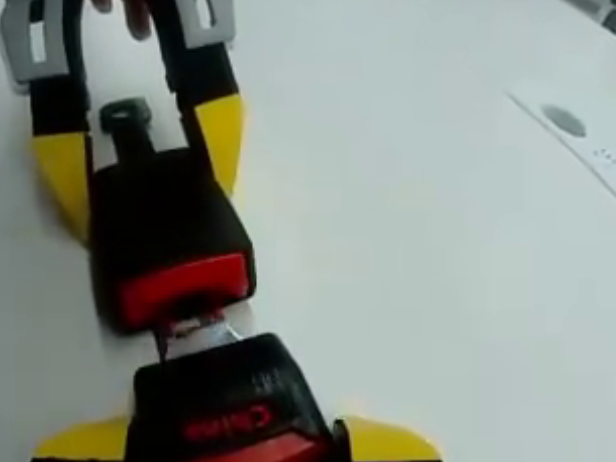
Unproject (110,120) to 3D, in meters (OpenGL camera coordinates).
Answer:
(-0.108, 0.063, -0.214)

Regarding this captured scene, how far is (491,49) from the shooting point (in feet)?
1.24

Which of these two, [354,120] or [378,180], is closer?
[378,180]

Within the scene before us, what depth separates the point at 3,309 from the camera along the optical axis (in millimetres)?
136

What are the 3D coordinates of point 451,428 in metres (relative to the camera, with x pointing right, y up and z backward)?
(0.052, -0.067, -0.132)

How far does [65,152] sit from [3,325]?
0.241 ft

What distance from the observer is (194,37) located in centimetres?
15.5

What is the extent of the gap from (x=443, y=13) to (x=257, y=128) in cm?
34.6

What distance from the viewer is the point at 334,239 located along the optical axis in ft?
0.60

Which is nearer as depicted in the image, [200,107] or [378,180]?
[200,107]

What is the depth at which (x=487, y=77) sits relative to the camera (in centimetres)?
32.4

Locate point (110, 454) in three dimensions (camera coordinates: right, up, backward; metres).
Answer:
(-0.041, -0.049, -0.076)

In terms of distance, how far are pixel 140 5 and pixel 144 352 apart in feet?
0.54

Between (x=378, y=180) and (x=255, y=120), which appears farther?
(x=255, y=120)

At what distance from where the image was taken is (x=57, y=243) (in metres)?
0.16

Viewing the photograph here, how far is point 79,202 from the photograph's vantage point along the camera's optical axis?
15.0cm

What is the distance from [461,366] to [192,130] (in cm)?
14.2

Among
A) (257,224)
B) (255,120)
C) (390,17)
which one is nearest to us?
(257,224)

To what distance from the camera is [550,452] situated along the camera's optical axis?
0.13 meters

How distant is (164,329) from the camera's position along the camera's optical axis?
134 mm

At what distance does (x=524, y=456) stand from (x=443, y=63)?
299mm

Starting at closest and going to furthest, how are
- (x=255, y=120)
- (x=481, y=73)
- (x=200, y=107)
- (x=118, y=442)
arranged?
(x=118, y=442) → (x=200, y=107) → (x=255, y=120) → (x=481, y=73)

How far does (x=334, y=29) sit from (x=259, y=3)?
3.64 inches
